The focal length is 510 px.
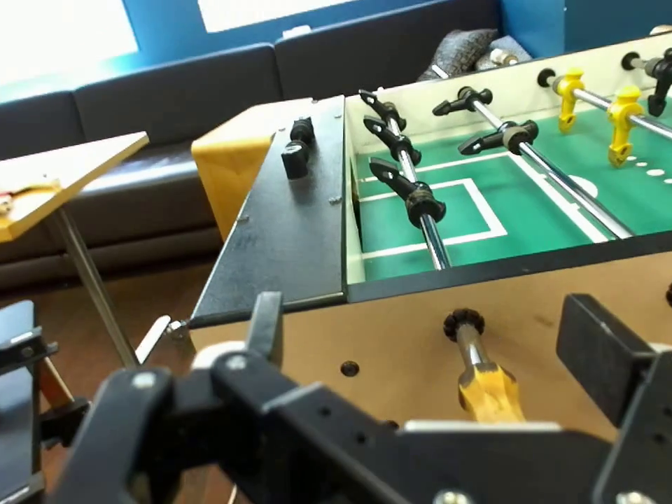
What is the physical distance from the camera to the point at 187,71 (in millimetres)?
2920

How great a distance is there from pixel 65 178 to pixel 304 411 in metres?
1.407

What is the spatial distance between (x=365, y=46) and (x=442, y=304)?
3059mm

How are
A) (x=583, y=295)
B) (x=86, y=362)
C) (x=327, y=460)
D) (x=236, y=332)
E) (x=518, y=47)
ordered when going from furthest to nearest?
(x=518, y=47) → (x=86, y=362) → (x=236, y=332) → (x=583, y=295) → (x=327, y=460)

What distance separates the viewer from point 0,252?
2.550 m

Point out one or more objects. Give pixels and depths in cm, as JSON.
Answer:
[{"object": "dark padded bench", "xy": [172, 99], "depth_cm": 296.2}, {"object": "light-topped desk", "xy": [96, 157], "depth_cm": 148.7}]

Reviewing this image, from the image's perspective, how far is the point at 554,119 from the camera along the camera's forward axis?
1.003m

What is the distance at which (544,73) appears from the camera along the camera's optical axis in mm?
1021

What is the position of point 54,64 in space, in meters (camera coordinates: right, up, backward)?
(-1.947, 1.303, -3.520)

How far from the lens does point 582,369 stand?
0.149 meters

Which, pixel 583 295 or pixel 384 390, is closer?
pixel 583 295

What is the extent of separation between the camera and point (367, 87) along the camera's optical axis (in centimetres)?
323.5

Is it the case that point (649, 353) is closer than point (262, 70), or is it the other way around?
point (649, 353)

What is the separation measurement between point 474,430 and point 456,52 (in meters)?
3.127

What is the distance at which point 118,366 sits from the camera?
7.089ft

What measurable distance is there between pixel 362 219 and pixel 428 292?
0.438 metres

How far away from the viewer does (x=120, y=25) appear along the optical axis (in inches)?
135.42

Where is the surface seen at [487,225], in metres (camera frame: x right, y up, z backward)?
(0.202, 0.036, -0.692)
